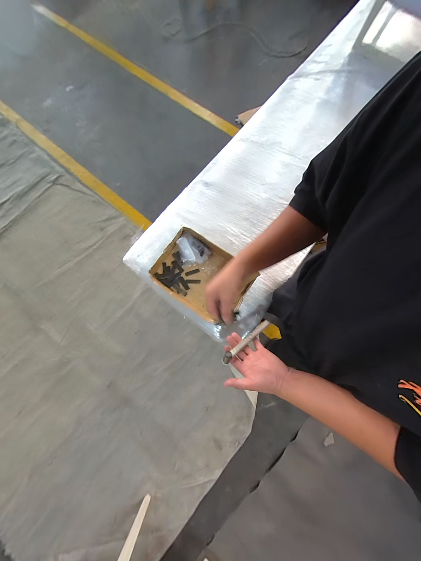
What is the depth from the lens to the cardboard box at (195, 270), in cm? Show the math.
Edge pixels: (149, 273), (215, 321)
True size across the line of sight ≈ 30.3 cm
Apparent size = √((215 - 149)² + (321 - 273)²) = 82 px
Focal length ≈ 180 px
Depth = focal length · true size / apparent size = 180 · 30.3 / 82 = 66.5 cm
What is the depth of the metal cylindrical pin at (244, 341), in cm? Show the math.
Edge pixels: (222, 361), (267, 320)
True size across the line of sight ≈ 16.9 cm
Apparent size = √((267 - 222)² + (361 - 320)²) = 61 px
Depth = focal length · true size / apparent size = 180 · 16.9 / 61 = 49.9 cm
